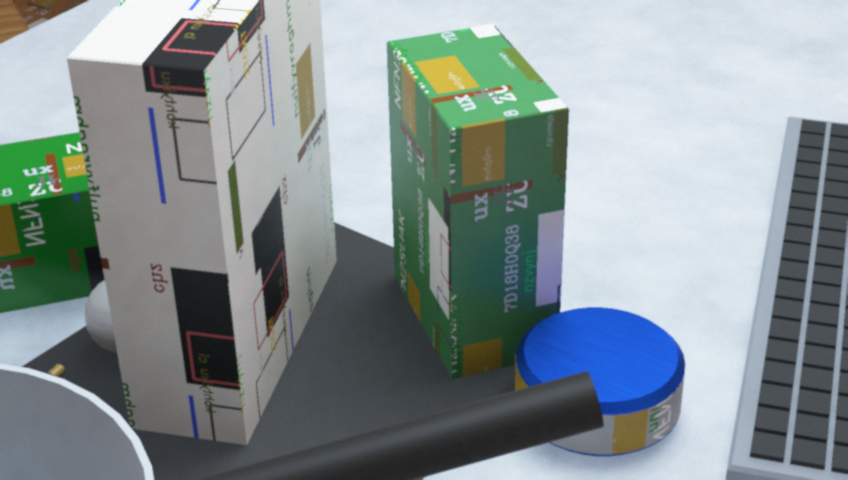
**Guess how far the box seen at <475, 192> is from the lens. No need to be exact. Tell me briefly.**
About 702 mm.

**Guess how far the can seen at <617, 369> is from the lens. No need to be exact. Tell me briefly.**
About 712 mm.

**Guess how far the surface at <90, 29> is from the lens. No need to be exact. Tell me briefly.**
About 1132 mm.

